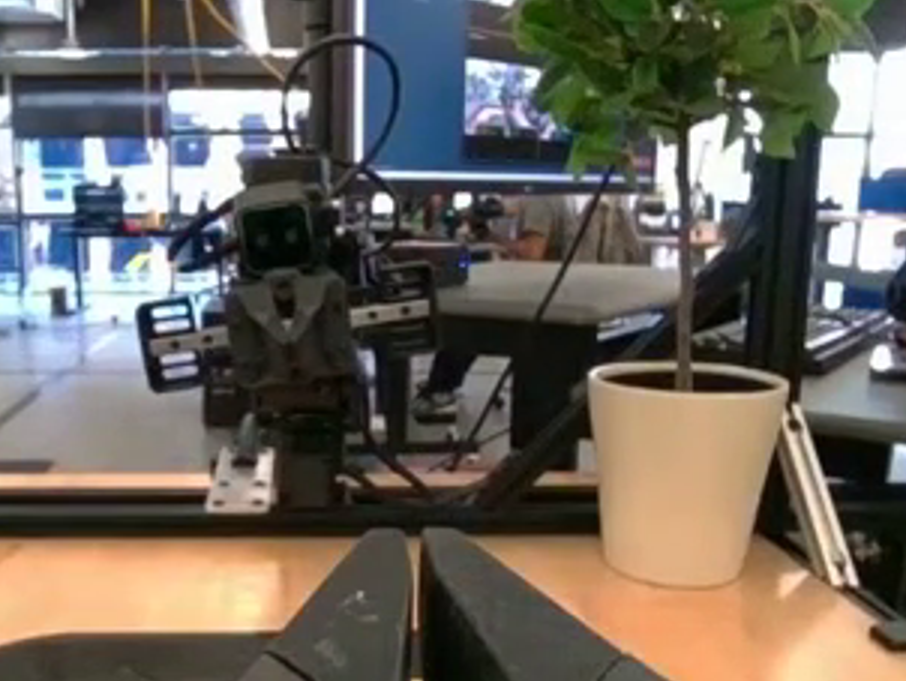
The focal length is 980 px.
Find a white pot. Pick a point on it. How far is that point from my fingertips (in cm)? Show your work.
Where the fingertips would meet: pixel (407, 591), depth ≈ 11.0 cm
White pot: pixel (685, 442), depth ≈ 63.2 cm
Forward = object depth - fingertip depth = 63.2 - 11.0 = 52.2 cm
Right of the fingertips ≈ 23.0 cm
Down from the fingertips ≈ -0.5 cm
Distance = √(forward² + right² + down²) = √(52.2² + 23.0² + (-0.5)²) = 57.0 cm
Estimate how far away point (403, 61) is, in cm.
110.4
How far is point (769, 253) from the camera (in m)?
0.70
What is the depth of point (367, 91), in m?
1.08
